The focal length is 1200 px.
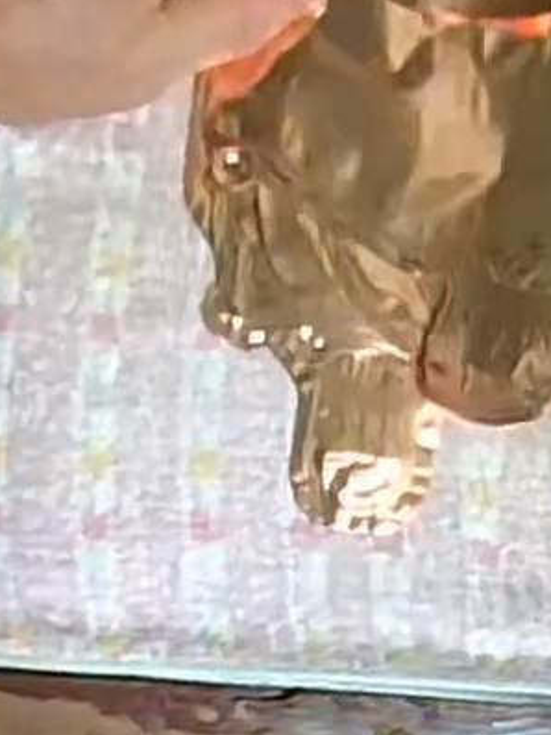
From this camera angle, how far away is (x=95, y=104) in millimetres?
333

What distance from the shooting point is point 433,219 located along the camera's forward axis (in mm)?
360

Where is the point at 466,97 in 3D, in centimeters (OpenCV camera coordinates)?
(5.8, -8.2, 36.5)

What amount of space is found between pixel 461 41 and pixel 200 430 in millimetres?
143

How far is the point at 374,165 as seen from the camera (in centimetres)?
36.1

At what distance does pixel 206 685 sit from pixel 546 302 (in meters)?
0.149

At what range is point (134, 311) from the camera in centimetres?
34.8

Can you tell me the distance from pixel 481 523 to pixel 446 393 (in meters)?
0.040

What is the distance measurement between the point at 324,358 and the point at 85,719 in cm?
12.1

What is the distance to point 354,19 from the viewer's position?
36.4 centimetres

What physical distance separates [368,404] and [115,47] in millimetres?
122

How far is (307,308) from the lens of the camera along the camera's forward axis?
352mm

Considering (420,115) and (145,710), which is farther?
(420,115)

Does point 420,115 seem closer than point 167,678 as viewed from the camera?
No

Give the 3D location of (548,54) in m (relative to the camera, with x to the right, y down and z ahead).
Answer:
(0.084, -0.096, 0.368)

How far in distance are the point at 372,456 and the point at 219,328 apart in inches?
2.29

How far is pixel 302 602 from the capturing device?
13.48 inches

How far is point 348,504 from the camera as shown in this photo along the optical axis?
1.142ft

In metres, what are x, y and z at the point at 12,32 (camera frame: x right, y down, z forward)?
(-0.068, -0.086, 0.316)

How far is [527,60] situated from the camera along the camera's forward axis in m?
0.369
